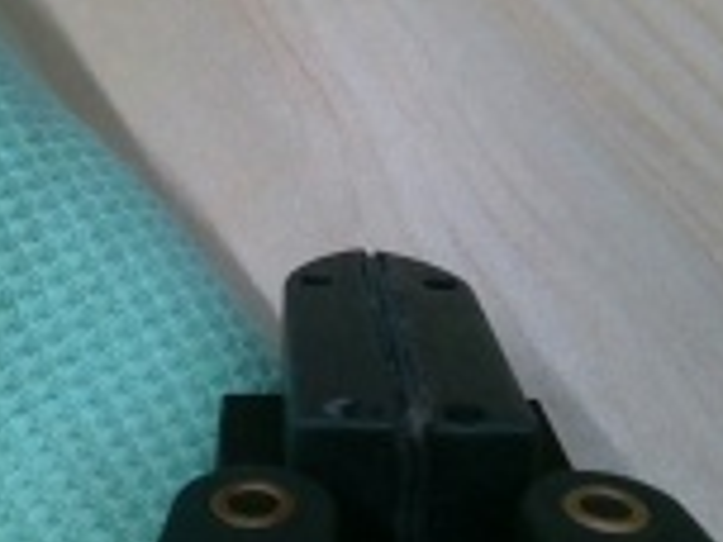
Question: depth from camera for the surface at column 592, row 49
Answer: Around 5.4in.

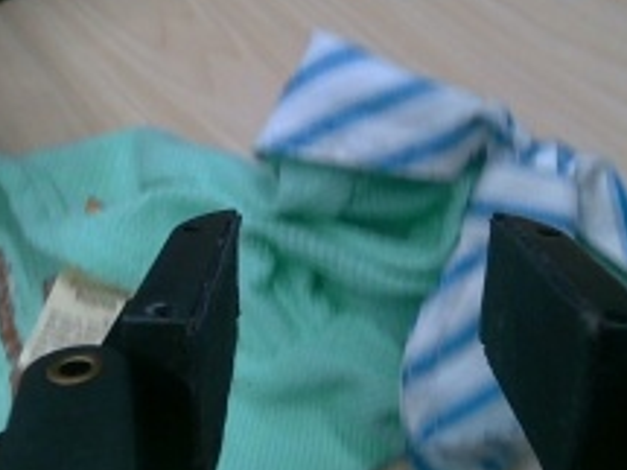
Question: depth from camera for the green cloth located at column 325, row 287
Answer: Around 7.7in.

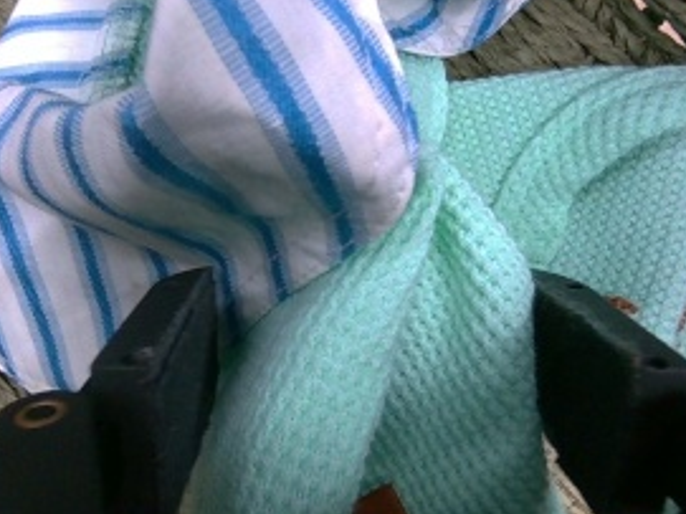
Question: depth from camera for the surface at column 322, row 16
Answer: Around 3.2in.

